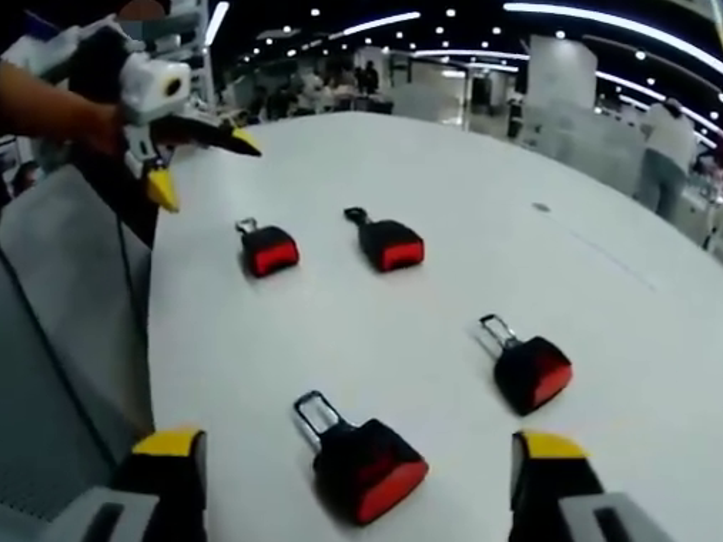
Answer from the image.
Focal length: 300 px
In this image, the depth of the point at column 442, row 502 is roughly 0.130 m.
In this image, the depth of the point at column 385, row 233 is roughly 0.313 m.
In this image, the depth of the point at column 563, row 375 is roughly 0.168 m.
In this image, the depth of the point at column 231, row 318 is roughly 0.253 m.
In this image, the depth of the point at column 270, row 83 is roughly 4.784 m.
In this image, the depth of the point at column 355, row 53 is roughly 4.787 m.
